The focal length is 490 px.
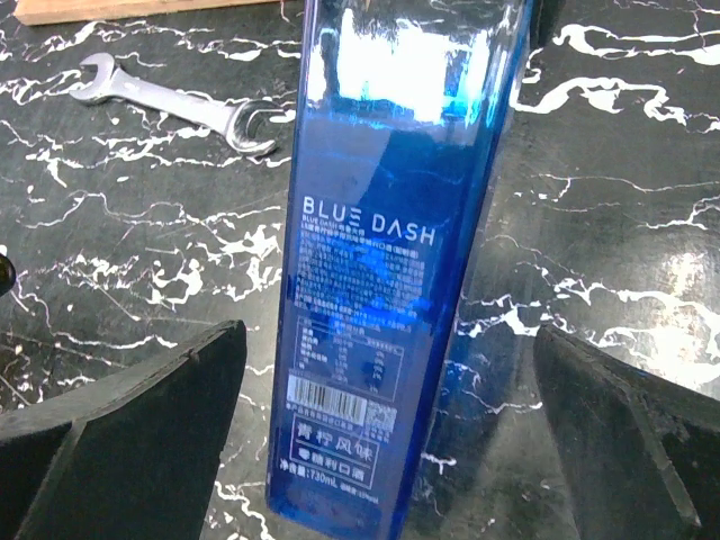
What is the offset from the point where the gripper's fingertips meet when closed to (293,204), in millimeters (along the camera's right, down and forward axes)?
(-29, -39, 2)

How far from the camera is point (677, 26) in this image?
10.65 inches

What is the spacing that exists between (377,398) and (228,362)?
52 mm

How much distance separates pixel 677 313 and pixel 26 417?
25.4 centimetres

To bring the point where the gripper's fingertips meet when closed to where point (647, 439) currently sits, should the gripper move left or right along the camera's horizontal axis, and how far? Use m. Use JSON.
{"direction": "right", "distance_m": 0.040}

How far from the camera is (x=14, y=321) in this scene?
1.235 ft

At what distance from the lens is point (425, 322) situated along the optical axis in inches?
5.79

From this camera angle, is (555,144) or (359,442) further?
(555,144)

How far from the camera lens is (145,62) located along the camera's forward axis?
0.421 metres

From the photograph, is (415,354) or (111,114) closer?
(415,354)

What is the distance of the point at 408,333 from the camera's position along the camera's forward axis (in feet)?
0.493

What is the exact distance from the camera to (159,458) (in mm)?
98

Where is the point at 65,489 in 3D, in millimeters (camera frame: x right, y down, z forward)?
(-42, 31, 71)

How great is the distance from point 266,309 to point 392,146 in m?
0.194

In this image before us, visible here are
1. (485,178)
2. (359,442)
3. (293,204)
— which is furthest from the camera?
(359,442)

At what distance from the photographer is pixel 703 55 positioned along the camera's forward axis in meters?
0.260

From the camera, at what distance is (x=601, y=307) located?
9.38 inches

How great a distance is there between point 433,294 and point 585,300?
137 millimetres

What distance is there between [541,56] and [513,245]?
12.6cm

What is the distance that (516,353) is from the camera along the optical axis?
246mm

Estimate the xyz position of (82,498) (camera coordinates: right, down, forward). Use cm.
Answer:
(-4.1, 3.4, 7.5)

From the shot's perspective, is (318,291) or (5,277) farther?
(5,277)

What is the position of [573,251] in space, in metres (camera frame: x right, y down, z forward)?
(0.114, -0.010, 0.252)

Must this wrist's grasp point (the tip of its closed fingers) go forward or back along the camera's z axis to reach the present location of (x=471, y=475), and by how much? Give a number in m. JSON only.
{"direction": "forward", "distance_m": 0.087}

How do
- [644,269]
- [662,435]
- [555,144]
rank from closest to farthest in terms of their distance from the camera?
[662,435], [644,269], [555,144]

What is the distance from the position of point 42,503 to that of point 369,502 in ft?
0.434

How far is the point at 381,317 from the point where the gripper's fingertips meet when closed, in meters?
0.005
